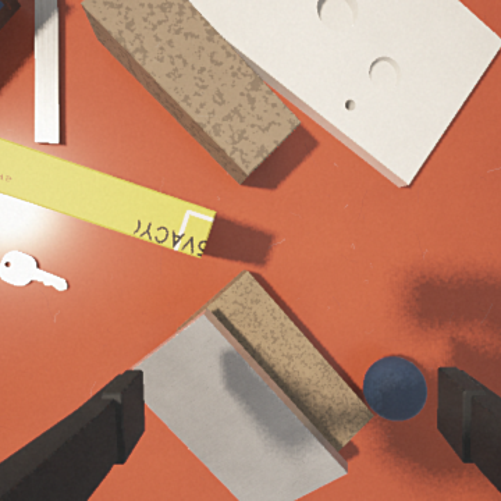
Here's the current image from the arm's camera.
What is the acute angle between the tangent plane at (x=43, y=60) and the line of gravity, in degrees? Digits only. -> 90
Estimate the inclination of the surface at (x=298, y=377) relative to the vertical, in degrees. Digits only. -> 90
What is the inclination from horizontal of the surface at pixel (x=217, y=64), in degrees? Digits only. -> 0
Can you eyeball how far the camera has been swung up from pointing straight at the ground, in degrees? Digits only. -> 8
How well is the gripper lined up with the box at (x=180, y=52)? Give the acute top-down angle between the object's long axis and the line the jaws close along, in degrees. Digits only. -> 46
